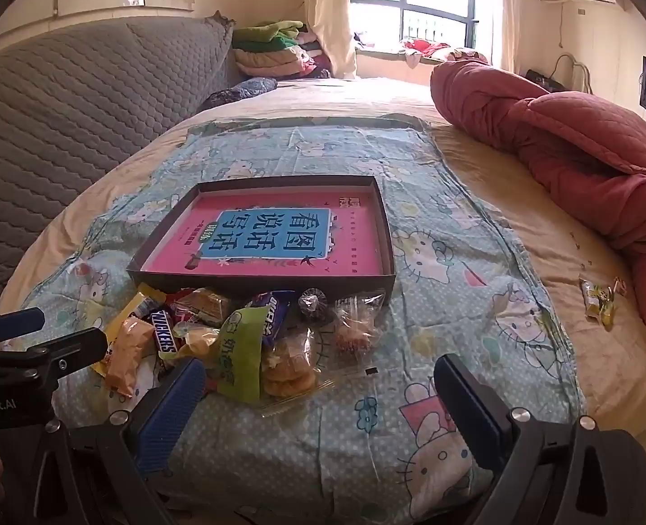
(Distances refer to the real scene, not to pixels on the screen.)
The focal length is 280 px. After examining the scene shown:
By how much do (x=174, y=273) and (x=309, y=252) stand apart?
0.511ft

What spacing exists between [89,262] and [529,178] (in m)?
0.938

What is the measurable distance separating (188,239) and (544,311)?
0.472m

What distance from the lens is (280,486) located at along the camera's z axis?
15.3 cm

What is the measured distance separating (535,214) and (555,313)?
0.264 m

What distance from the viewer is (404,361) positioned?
0.703ft

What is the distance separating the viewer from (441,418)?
0.580 feet

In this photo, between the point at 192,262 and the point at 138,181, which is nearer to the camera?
the point at 192,262

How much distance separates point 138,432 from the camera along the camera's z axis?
55 millimetres

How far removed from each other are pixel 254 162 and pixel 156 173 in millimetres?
247

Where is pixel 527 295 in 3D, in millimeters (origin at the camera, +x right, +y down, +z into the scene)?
(251, 37, 270)

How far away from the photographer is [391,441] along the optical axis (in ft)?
0.554

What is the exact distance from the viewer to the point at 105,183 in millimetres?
530

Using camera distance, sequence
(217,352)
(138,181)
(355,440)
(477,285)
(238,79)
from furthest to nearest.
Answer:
1. (238,79)
2. (138,181)
3. (477,285)
4. (217,352)
5. (355,440)

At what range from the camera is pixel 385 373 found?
20.9 centimetres

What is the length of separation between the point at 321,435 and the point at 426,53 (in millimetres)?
3533

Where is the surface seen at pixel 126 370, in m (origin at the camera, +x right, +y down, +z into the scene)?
(-0.175, 0.093, 0.186)

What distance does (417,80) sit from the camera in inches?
90.91

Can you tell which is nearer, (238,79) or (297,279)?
(297,279)

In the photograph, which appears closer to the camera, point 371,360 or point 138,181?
point 371,360

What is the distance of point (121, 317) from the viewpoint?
8.84 inches

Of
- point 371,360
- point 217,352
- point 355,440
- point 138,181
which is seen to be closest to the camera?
point 355,440

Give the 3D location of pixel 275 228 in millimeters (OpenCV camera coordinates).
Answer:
(-63, -46, 364)
